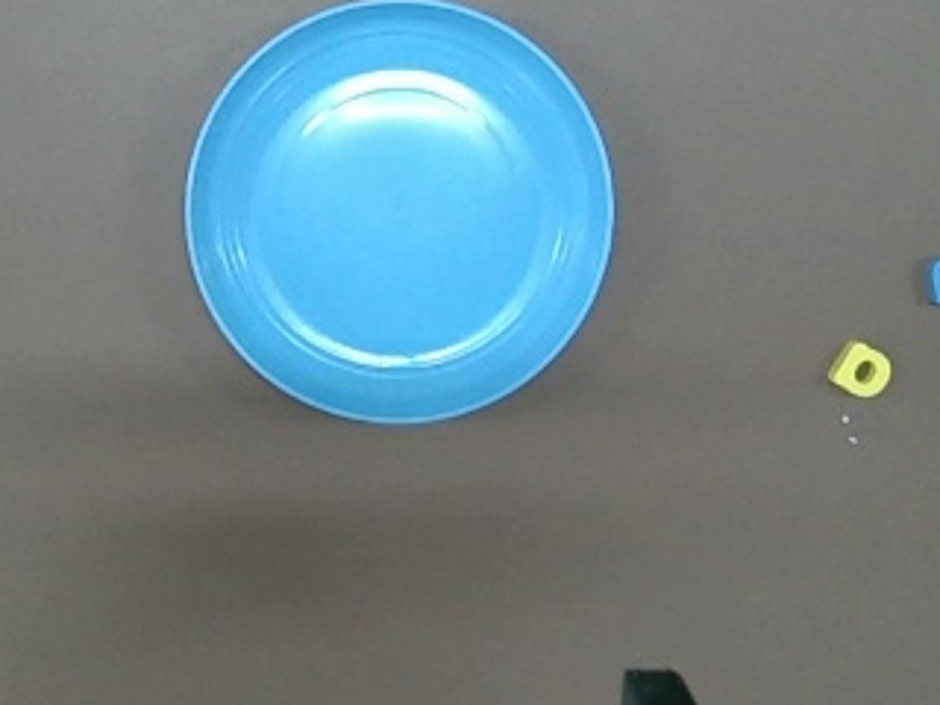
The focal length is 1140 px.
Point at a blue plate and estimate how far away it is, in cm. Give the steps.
Pixel: (400, 186)
Edges: (186, 210), (612, 210)
Span in the image = 612 - 186 = 426 px
Real span ≈ 19.7 cm
Distance = focal length × real span / span in the image = 1140 × 19.7 / 426 = 52.7 cm
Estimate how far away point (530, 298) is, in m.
0.55
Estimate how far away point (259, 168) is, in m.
0.54
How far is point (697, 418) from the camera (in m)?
0.56
